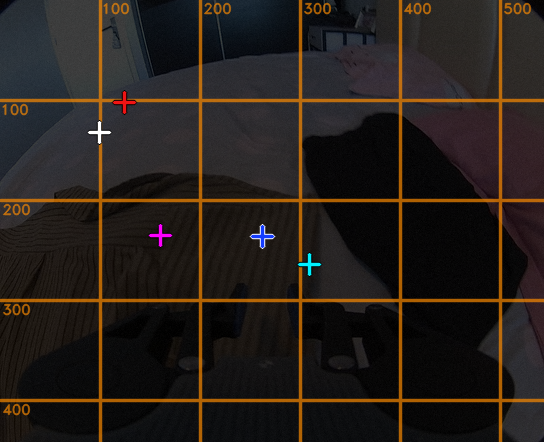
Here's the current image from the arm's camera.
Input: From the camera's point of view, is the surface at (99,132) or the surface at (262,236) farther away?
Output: surface at (99,132)
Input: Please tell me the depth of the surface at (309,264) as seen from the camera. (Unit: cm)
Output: 23
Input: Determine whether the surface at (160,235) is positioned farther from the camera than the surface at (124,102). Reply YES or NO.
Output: NO
